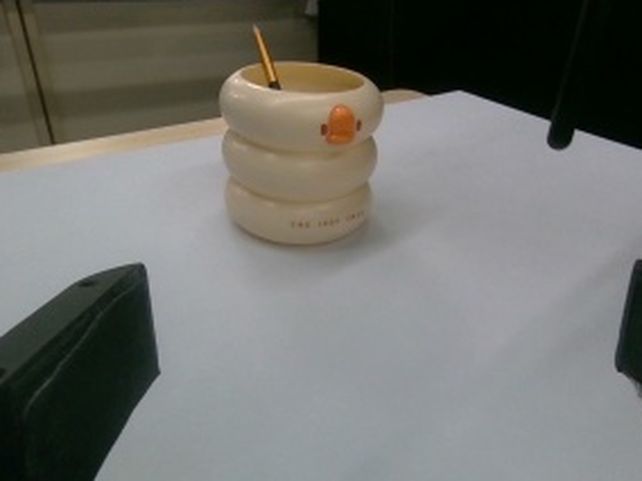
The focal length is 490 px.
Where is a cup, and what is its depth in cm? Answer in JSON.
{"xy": [299, 147], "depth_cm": 28.1}
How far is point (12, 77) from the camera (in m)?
1.272
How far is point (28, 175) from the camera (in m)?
0.378
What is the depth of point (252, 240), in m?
0.326
